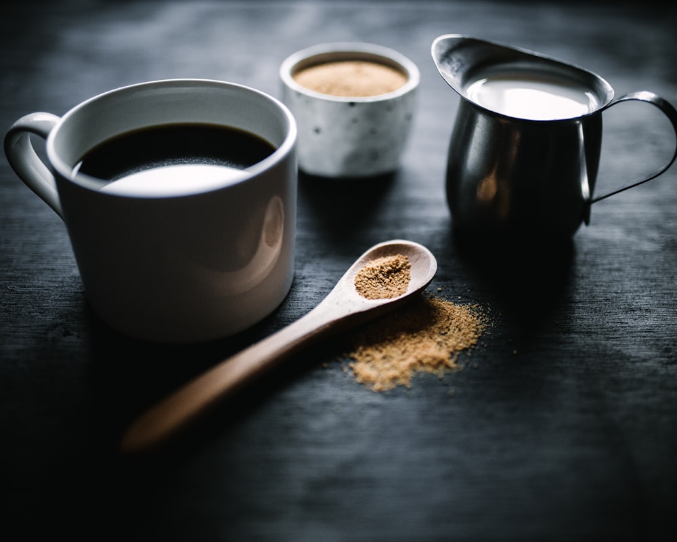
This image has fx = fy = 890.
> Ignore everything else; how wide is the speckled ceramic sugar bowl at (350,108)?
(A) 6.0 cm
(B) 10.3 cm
(A)
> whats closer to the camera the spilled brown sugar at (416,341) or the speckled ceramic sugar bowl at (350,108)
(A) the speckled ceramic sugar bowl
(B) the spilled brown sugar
(B)
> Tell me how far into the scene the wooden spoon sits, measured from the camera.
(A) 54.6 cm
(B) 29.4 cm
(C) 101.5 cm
(B)
